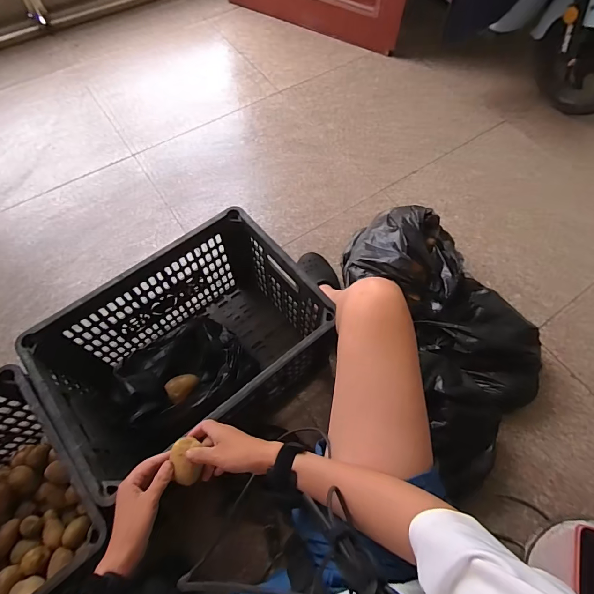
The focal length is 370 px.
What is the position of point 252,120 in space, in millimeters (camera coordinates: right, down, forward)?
(-158, -624, 1296)

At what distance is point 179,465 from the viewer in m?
0.479

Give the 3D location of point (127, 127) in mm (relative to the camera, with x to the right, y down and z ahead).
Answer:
(-580, -580, 1254)

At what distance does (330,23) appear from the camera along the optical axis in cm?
149.4

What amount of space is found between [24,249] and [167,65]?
0.876 metres

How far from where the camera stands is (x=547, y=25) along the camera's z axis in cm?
120.2

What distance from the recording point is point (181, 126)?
50.30 inches

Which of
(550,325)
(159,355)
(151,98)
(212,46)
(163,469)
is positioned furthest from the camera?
(212,46)

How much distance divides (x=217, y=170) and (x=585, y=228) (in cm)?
116.0

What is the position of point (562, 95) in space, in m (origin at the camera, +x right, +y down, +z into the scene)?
(0.947, -0.720, 1.300)

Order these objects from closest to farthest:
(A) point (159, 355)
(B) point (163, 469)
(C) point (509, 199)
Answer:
(B) point (163, 469) < (A) point (159, 355) < (C) point (509, 199)

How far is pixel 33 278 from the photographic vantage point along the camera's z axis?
0.986 meters

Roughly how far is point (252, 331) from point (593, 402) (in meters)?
0.846

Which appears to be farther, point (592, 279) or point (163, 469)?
point (592, 279)

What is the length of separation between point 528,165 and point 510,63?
0.445 m

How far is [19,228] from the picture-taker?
1.049 meters

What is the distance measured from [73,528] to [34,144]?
1.163 metres

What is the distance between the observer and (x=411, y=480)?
0.427 m

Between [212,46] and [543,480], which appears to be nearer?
[543,480]

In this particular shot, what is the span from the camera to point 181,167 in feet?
3.932

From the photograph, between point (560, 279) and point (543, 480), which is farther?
point (560, 279)

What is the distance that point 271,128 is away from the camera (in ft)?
4.203

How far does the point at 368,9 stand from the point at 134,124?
3.187 ft
